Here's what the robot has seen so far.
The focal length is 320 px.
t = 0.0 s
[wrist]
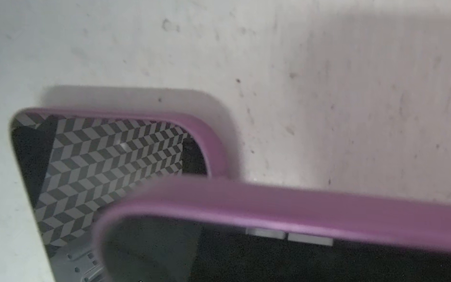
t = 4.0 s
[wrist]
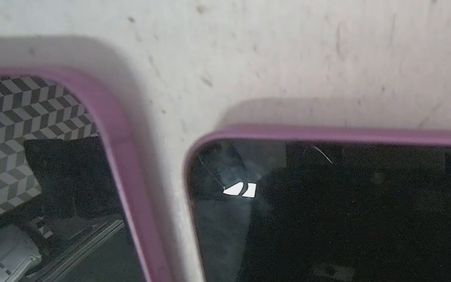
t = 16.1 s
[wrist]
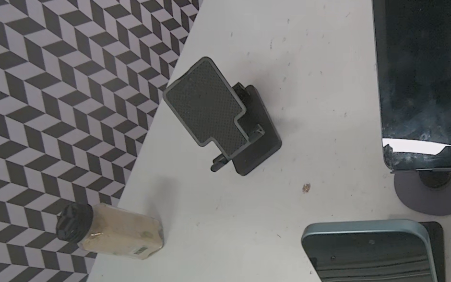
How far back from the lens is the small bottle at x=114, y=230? 43.0 cm.
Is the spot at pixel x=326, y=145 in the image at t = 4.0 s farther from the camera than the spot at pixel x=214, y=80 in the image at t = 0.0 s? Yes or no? No.
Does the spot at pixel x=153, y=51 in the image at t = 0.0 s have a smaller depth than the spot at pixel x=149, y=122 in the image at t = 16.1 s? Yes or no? Yes.
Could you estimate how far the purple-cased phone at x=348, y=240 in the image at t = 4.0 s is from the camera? 6.7 cm.
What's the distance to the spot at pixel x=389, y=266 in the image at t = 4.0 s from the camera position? 6.5 cm.
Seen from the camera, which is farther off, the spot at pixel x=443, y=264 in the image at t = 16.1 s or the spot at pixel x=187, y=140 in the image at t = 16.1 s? The spot at pixel x=187, y=140 in the image at t = 16.1 s.
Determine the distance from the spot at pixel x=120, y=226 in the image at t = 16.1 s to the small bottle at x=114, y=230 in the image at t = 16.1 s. 0.8 cm.
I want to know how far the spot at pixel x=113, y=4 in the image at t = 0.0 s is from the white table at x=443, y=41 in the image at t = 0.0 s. 8.8 cm.
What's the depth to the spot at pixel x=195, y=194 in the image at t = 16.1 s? 47.7 cm.
